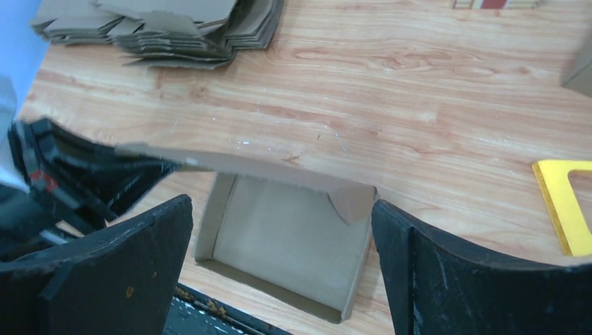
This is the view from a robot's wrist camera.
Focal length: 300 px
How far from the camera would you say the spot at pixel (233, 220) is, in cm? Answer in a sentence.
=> Looking through the camera, the spot at pixel (233, 220) is about 40.5 cm away.
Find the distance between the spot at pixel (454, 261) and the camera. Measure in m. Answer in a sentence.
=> Along the camera's viewing axis, the spot at pixel (454, 261) is 0.071 m out.
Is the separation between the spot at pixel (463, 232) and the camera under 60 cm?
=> yep
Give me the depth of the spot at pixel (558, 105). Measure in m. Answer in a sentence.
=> Relative to the camera, the spot at pixel (558, 105) sits at a depth of 0.326 m.
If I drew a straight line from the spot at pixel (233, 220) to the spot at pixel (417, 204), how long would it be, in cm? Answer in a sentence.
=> The estimated distance from the spot at pixel (417, 204) to the spot at pixel (233, 220) is 23.4 cm.
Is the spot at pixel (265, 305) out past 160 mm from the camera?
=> yep
